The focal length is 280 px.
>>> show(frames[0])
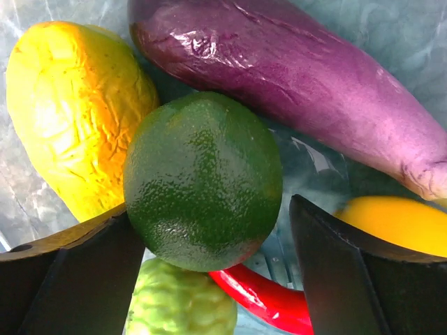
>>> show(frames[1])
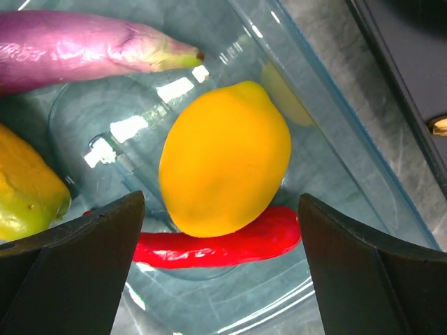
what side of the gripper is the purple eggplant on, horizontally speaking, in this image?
Left

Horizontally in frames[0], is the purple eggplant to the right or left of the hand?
Right

